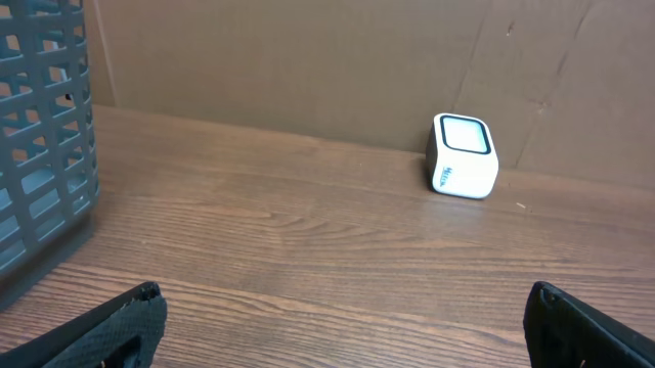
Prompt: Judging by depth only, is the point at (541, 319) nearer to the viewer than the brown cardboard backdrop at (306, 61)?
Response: yes

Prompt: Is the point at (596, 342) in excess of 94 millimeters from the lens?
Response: no

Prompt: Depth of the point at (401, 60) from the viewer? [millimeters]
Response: 552 millimeters

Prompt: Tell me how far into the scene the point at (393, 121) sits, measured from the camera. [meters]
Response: 0.61 meters

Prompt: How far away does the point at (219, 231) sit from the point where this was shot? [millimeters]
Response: 366 millimeters

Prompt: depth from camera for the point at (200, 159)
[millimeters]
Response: 497 millimeters

